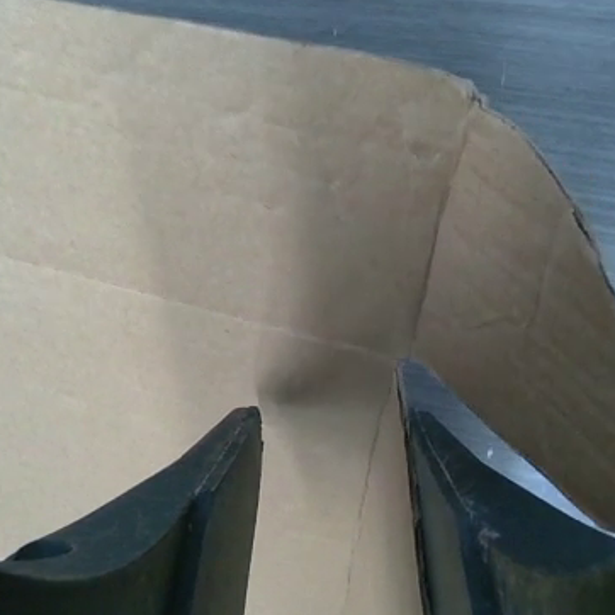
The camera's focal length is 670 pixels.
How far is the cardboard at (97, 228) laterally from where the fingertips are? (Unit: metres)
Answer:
0.055 to the left
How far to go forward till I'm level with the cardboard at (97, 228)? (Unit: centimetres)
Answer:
4.1
